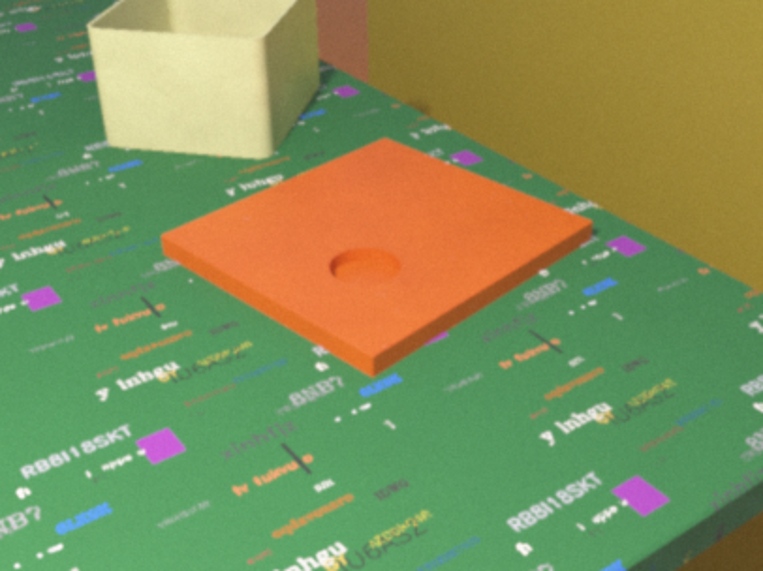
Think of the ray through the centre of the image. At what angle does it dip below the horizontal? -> roughly 32°
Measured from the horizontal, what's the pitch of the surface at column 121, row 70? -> roughly 90°
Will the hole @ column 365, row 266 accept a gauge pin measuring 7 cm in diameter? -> nope
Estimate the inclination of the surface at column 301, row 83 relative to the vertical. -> roughly 0°
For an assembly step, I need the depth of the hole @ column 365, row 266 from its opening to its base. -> roughly 1 cm
